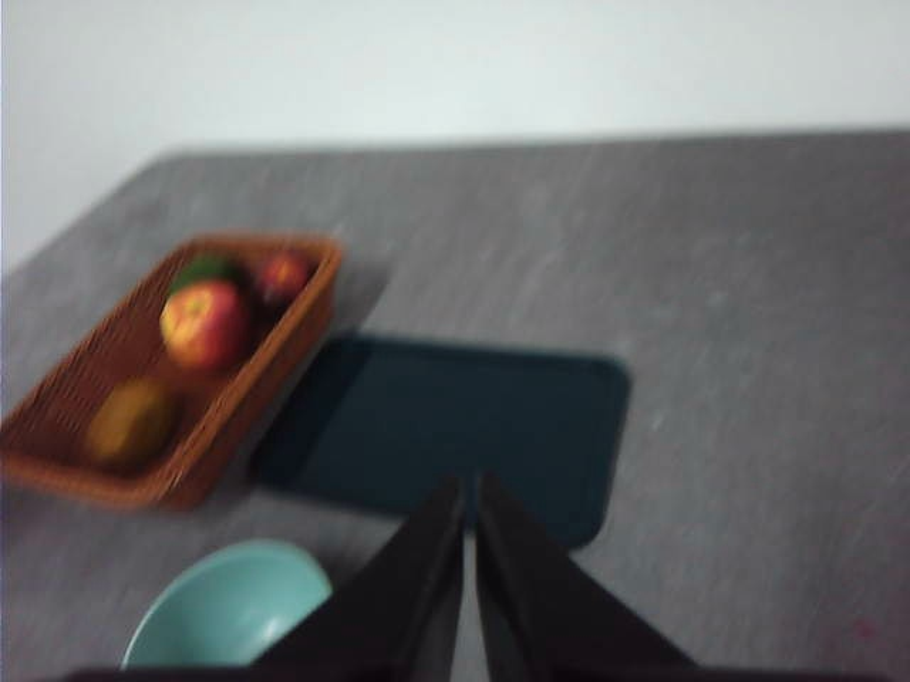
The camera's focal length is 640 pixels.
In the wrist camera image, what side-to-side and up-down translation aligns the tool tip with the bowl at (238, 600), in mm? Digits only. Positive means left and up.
+137, -214
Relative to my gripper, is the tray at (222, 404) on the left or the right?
left
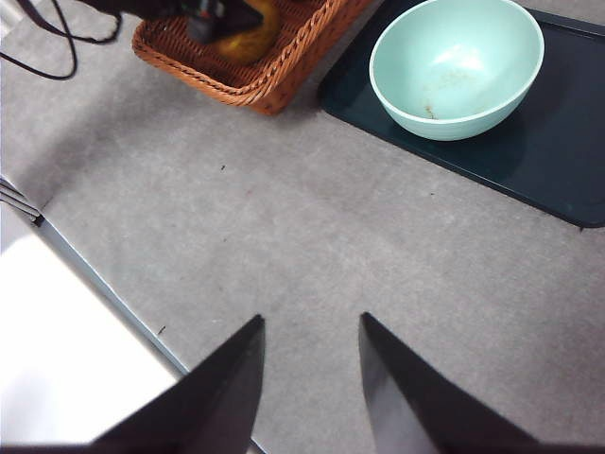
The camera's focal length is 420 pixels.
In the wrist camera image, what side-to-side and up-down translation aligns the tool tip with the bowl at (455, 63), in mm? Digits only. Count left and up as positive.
-124, +69
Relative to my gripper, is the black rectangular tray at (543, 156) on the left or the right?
right
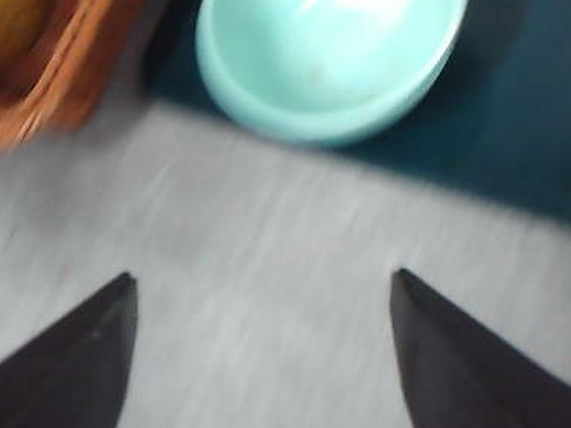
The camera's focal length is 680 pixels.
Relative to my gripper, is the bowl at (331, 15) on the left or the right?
right
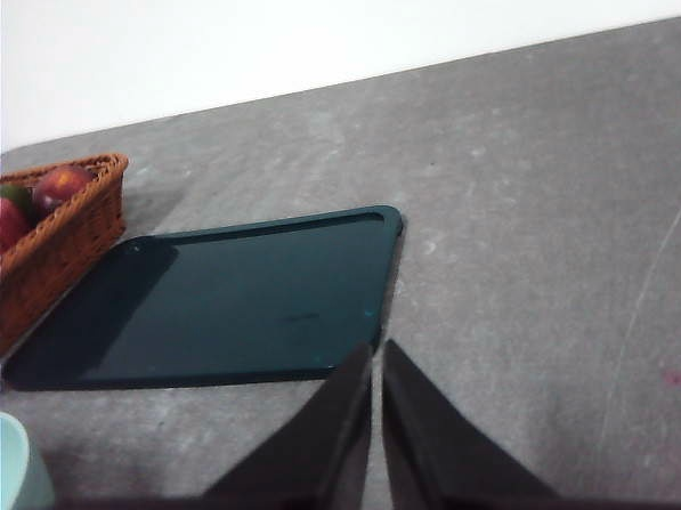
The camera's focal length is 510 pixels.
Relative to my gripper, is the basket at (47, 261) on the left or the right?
left
